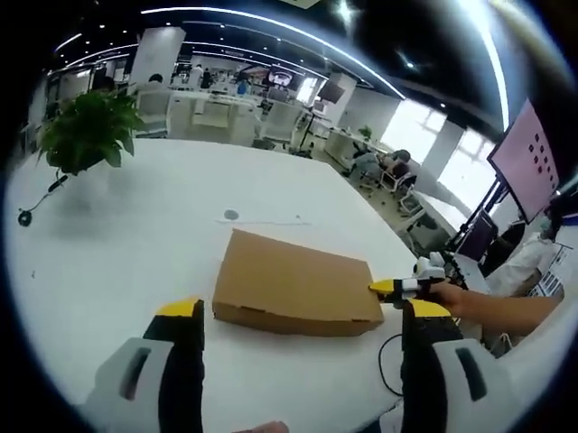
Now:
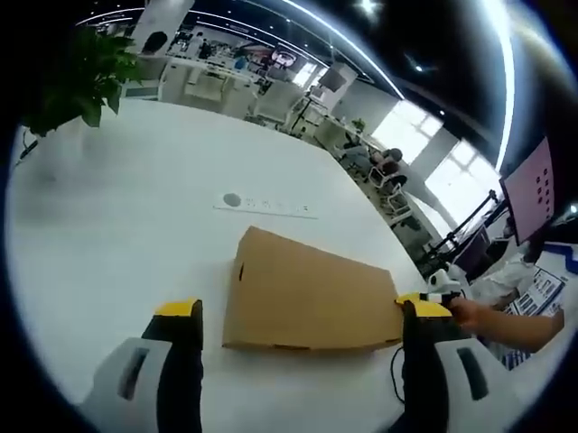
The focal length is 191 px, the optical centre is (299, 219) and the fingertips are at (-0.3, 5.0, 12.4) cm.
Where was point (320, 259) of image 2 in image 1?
[299, 254]
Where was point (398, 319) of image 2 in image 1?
[375, 303]
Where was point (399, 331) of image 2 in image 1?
[377, 314]
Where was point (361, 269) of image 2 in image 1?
[338, 260]
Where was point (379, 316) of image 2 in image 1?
[356, 300]
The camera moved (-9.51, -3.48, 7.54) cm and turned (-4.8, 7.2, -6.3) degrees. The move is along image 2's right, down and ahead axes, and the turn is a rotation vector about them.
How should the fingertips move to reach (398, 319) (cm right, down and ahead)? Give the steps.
Same point in image 1: (375, 303)
Lens distortion: too large to triangulate
Depth by eye ≈ 27.0 cm
Right of the camera ≈ 17.4 cm
Down from the camera ≈ 17.6 cm
Offset = (right, down, depth) - fingertips = (17.4, 17.6, 27.0) - (-0.3, 5.0, 12.4) = (17.7, 12.6, 14.6) cm
Between the fingers? no
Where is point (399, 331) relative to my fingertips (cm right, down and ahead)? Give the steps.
Same point in image 1: (377, 314)
Lens distortion: too large to triangulate
Depth by eye ≈ 25.0 cm
Right of the camera ≈ 16.9 cm
Down from the camera ≈ 18.9 cm
Offset = (right, down, depth) - fingertips = (16.9, 18.9, 25.0) - (-0.3, 5.0, 12.4) = (17.2, 13.9, 12.6) cm
Between the fingers? no
